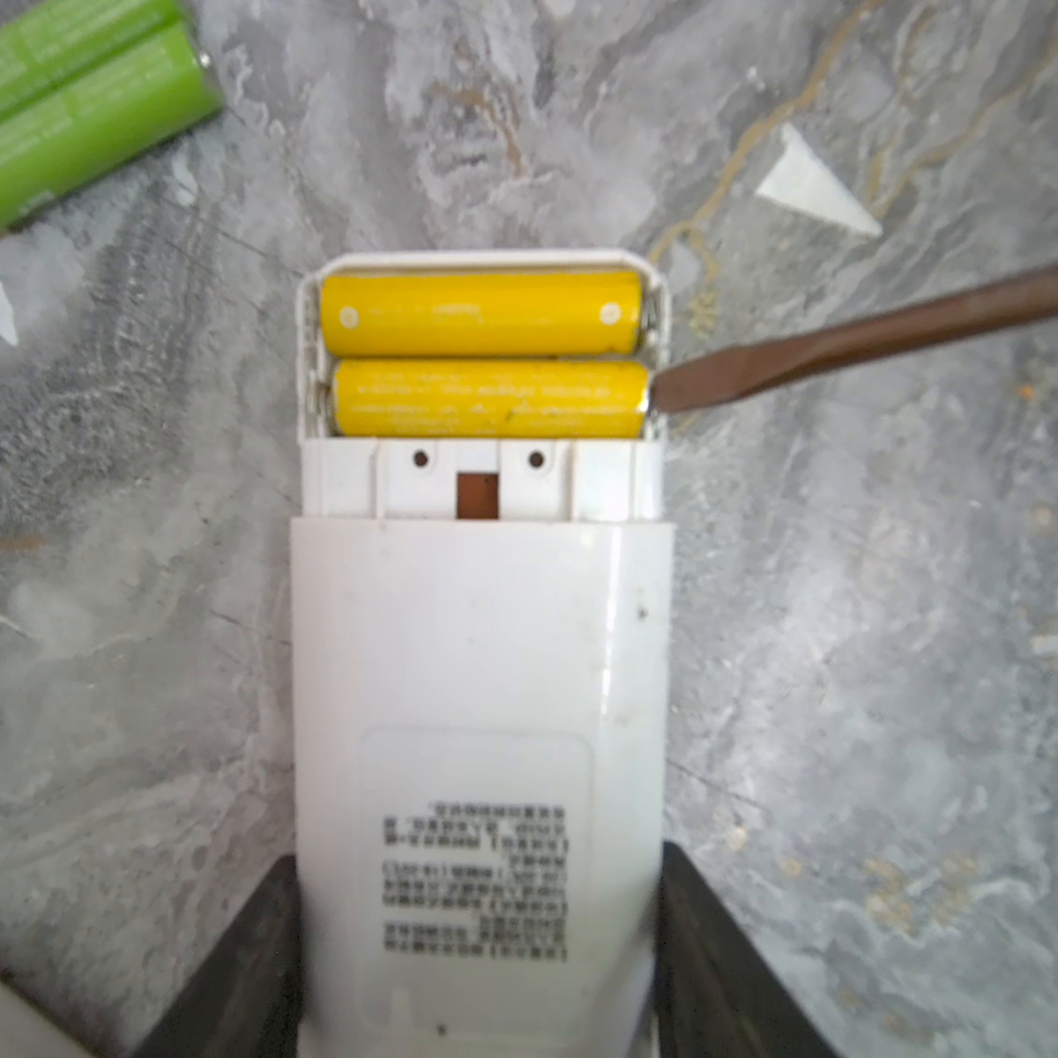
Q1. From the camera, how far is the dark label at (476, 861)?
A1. Somewhere near 0.081 m.

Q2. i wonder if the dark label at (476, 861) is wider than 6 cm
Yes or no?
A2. No

